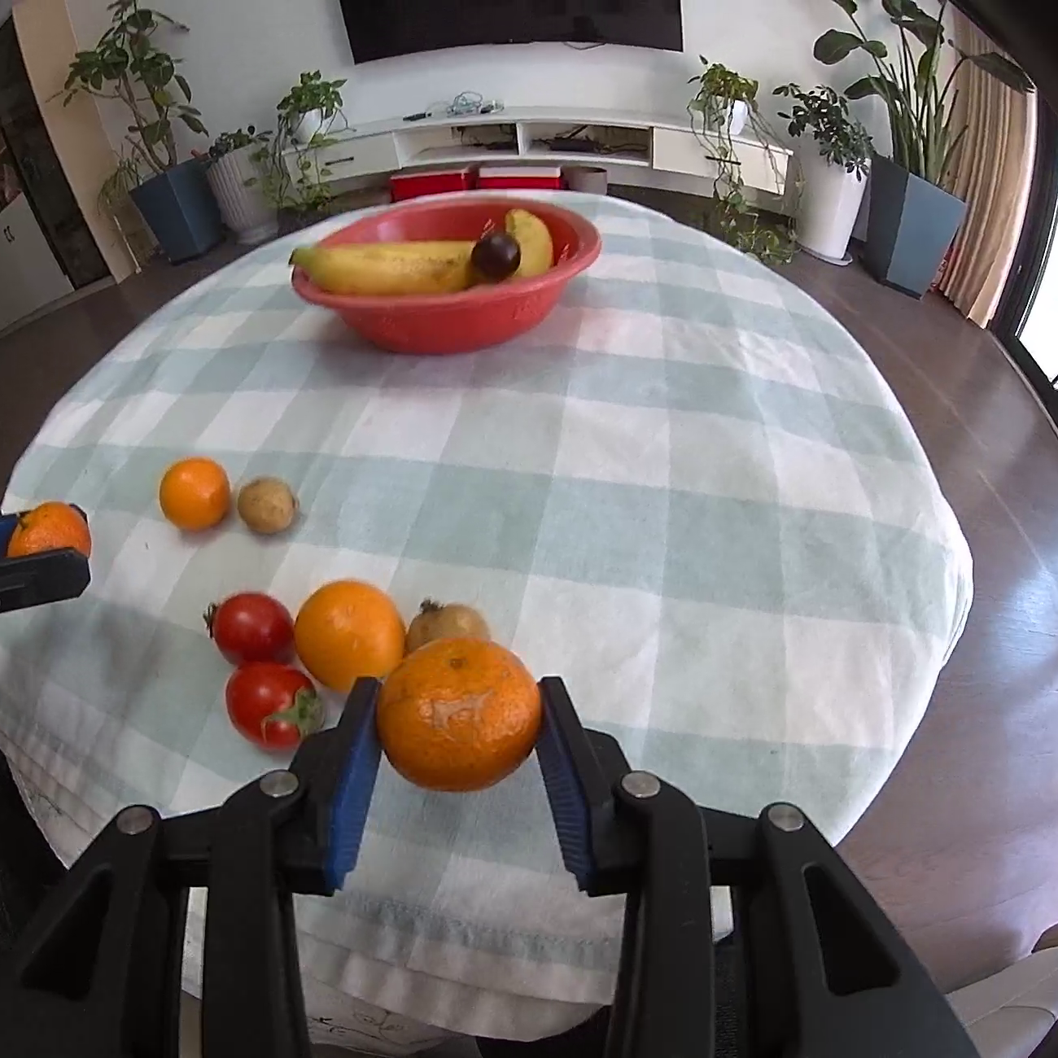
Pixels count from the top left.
Q1. Give me the width of the orange at (x=461, y=703), please.
A. 1.2 cm B. 3.6 cm C. 1.8 cm D. 2.5 cm
A1. B.

Q2. I want to know how far the orange at (x=461, y=703) is from the small brown fruit at (x=267, y=504).
A. 70.0 cm B. 14.7 cm C. 6.8 cm D. 32.1 cm
A2. B.

Q3. Say which is nearer to the lens: the small brown fruit at (x=267, y=504) or the orange at (x=461, y=703).
A. the small brown fruit B. the orange
A3. B.

